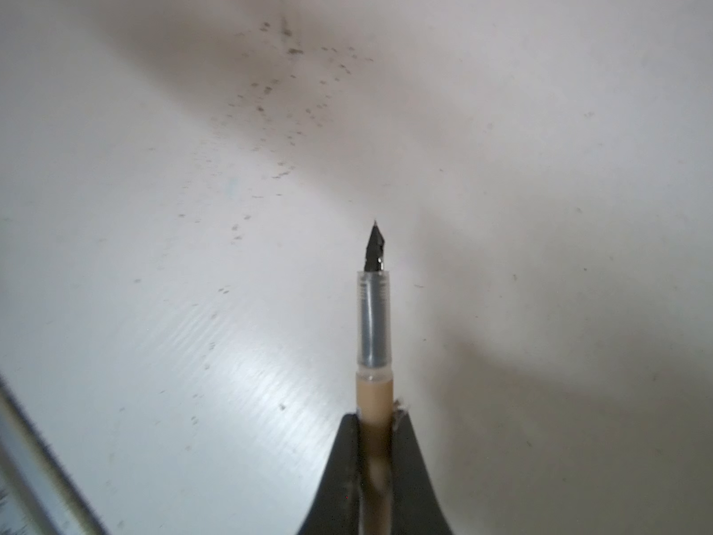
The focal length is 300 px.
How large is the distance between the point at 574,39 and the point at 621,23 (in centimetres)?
2.9

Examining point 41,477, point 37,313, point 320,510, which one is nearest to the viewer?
point 320,510

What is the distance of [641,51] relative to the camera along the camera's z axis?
0.16 m

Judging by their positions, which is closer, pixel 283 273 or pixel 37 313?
pixel 283 273

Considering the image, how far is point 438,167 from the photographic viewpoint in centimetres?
16.8

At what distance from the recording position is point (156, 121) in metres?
0.21

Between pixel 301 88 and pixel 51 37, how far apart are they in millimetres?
218

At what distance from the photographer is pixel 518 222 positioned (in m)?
0.15

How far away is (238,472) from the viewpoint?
0.515ft

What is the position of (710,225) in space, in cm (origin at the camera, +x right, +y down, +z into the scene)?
(17.6, -1.9, 13.7)

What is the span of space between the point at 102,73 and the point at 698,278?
390 millimetres

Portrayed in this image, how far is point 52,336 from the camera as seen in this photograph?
192 mm

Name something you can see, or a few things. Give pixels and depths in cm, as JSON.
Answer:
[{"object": "tan pen", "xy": [374, 324], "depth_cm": 8.8}]

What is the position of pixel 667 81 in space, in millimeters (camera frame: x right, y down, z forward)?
(174, -97, 154)

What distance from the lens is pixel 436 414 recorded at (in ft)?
0.47

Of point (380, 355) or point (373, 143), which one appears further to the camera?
point (373, 143)

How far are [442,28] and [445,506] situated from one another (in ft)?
0.82

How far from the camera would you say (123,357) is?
181 mm
